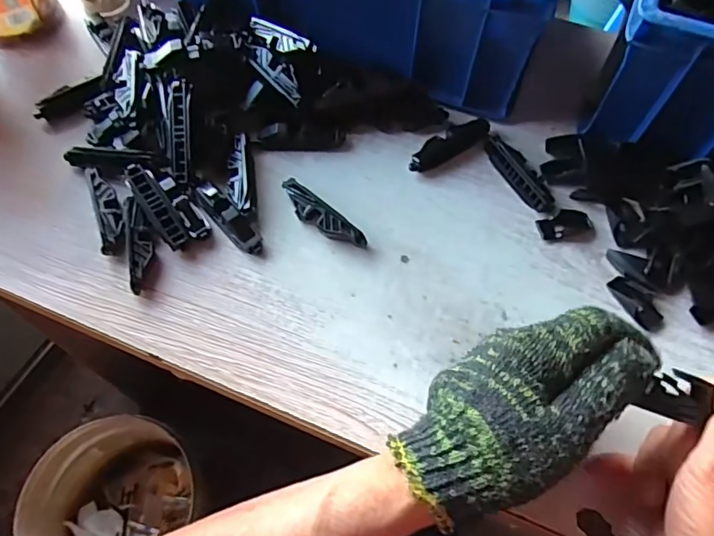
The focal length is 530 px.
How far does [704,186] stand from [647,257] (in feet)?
0.211

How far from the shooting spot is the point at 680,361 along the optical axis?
36.9 cm

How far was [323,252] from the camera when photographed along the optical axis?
399mm

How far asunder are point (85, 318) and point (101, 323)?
0.014m

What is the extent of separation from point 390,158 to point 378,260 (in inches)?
3.92

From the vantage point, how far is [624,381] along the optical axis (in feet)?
0.881

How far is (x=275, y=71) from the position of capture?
426 mm

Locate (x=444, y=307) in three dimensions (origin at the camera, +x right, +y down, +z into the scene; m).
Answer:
(0.063, 0.028, 0.384)

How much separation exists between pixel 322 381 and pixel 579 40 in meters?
0.398

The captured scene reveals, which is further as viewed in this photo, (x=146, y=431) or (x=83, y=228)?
(x=146, y=431)

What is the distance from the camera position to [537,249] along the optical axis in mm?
407

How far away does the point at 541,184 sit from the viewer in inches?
16.89

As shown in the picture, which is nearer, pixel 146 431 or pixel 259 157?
pixel 259 157

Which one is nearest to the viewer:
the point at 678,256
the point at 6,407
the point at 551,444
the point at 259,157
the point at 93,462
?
the point at 551,444

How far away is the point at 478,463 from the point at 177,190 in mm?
291

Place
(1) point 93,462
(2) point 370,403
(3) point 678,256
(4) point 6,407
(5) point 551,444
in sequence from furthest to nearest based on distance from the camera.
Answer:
1. (4) point 6,407
2. (1) point 93,462
3. (3) point 678,256
4. (2) point 370,403
5. (5) point 551,444

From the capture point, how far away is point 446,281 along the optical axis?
15.49 inches

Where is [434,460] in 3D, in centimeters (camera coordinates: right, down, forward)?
(3.9, 9.7, 26.7)

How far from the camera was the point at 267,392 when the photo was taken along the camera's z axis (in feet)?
1.147

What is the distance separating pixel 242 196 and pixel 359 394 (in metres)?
0.176

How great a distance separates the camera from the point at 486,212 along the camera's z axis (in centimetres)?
42.2

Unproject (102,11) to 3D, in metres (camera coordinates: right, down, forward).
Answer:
(-0.255, -0.257, 0.521)
